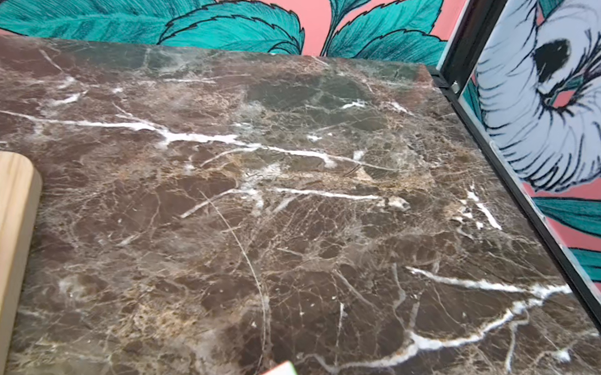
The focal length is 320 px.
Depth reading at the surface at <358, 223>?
232 mm.

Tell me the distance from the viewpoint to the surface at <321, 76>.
367 mm.

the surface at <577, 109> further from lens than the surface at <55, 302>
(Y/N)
Y.

